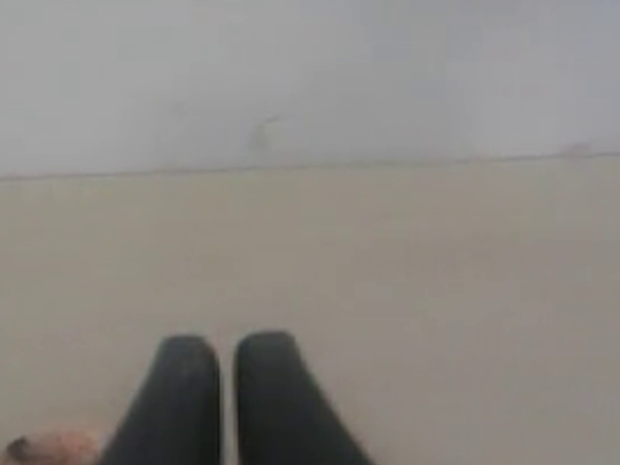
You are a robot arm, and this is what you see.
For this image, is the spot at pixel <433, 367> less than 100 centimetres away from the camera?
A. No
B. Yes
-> B
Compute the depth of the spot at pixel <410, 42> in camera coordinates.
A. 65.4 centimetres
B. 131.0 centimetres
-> A
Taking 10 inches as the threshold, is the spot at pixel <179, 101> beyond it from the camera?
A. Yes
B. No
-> A
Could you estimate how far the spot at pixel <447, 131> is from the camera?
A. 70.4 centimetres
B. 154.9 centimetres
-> A
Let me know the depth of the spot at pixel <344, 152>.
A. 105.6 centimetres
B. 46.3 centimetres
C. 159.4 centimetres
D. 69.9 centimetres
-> D
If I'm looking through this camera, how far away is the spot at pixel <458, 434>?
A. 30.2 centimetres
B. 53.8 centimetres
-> B
